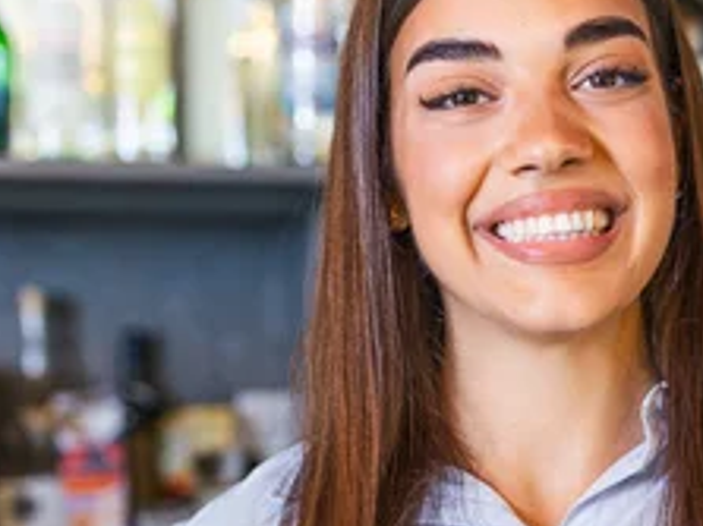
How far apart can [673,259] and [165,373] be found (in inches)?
50.1

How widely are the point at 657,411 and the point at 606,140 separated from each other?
8.2 inches

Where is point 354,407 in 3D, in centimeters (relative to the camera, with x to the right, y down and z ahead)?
(0, 9, 103)

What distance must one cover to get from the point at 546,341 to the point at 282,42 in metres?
1.08

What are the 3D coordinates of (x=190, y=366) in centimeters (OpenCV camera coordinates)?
(-22, 14, 225)

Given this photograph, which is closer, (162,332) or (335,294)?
(335,294)

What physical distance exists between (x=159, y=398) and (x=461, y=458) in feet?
3.84

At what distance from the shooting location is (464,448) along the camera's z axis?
41.4 inches

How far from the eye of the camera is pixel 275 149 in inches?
79.6

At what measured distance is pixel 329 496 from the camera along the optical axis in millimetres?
1012

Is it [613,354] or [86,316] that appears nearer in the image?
[613,354]

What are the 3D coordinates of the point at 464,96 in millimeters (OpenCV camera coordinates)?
(68, -100, 968)

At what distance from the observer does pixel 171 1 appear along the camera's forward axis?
6.60 ft

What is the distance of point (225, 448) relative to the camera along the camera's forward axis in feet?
7.06

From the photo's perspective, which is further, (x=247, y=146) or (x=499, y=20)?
(x=247, y=146)

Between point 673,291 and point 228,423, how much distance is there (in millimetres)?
1168

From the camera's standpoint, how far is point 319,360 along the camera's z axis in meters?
1.06

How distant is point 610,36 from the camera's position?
3.15 feet

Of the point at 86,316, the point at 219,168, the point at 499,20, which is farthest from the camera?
the point at 86,316

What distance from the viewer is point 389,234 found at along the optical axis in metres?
1.03

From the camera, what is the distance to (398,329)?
1.04 metres

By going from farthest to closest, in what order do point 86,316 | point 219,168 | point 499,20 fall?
point 86,316, point 219,168, point 499,20

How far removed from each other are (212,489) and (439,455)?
3.69ft
